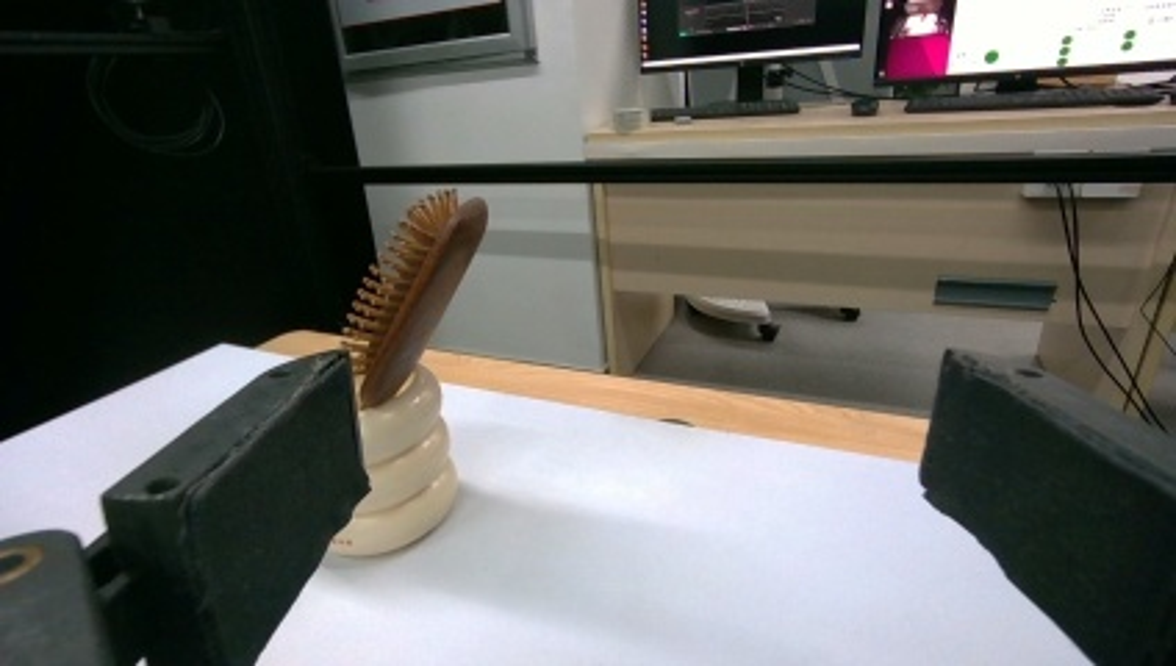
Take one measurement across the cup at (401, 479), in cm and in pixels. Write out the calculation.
Physical span ≈ 11.0 cm
Endpoints: (386, 550), (425, 371)
Apparent span = sqrt((425 - 386)^2 + (550 - 371)^2) = 183 px
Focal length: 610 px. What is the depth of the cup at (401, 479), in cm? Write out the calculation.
Distance = focal length * physical span / apparent span = 610 * 11.0 / 183 = 36.7 cm
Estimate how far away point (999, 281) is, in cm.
124.8
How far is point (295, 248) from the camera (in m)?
1.564
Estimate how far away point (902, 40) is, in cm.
141.1
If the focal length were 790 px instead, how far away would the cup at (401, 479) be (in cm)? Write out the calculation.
Distance = focal length * physical span / apparent span = 790 * 11.0 / 183 = 47.5 cm
